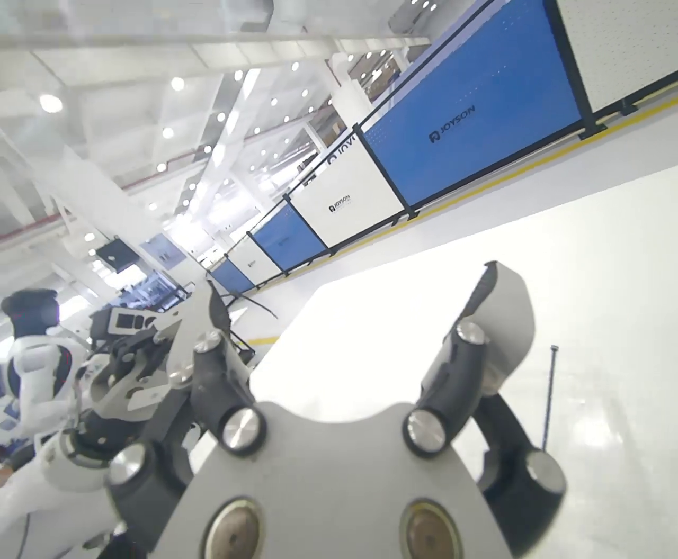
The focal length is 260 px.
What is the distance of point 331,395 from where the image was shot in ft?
1.322

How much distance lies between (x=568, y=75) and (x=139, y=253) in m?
6.093

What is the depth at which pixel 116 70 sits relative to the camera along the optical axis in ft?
10.353

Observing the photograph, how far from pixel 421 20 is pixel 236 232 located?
6.533 meters

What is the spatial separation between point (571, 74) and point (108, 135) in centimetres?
633.6

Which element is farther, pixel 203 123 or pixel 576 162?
pixel 203 123

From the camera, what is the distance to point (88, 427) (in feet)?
0.685

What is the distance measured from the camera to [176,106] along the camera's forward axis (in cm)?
452.1

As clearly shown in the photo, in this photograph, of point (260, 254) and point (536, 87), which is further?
point (260, 254)

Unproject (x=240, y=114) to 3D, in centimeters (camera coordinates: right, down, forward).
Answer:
(-222.7, -336.8, 509.3)

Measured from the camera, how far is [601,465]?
6.74 inches

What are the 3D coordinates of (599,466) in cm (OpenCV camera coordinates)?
(18.4, 14.2, 17.1)

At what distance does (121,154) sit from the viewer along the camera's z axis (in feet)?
14.982

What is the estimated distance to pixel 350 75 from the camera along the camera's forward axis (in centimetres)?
559.6

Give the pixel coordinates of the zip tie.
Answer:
(256, 306)

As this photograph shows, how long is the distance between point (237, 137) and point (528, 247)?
6.483 m

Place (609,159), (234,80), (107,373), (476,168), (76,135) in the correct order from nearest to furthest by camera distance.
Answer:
(107,373) → (609,159) → (476,168) → (76,135) → (234,80)

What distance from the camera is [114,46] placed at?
3.138 metres
